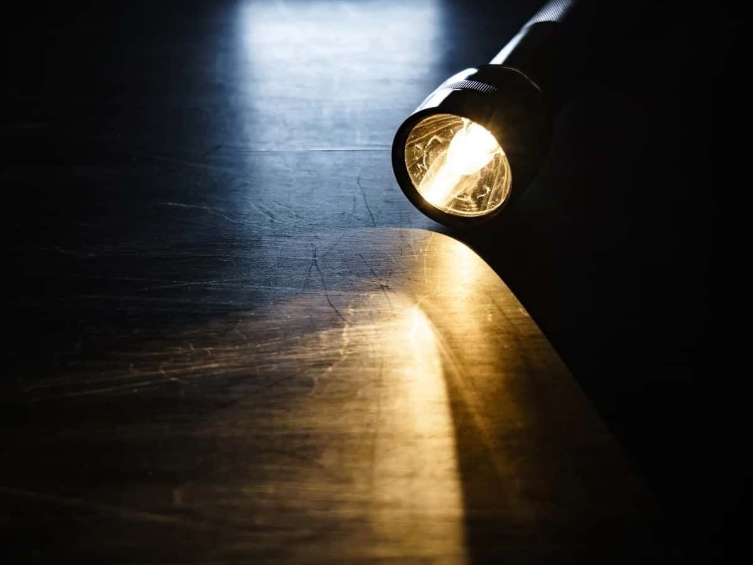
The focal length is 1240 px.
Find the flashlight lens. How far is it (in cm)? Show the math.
Position in the image: (457, 165)
Edge pixels: (413, 127), (501, 203)
Size in the image = √((501 − 413)² + (203 − 127)²) = 116 px
Actual size ≈ 4.6 cm
Depth = focal length × actual size ÷ size in the image = 1240 × 4.6 ÷ 116 = 49.2 cm
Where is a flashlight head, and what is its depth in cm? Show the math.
Position in the image: (472, 144)
Edge pixels: (416, 206), (531, 81)
Size in the image = √((531 − 416)² + (206 − 81)²) = 170 px
Actual size ≈ 6.6 cm
Depth = focal length × actual size ÷ size in the image = 1240 × 6.6 ÷ 170 = 48.1 cm
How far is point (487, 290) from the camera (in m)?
0.470
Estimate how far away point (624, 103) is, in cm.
56.6
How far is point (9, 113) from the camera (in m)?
0.553
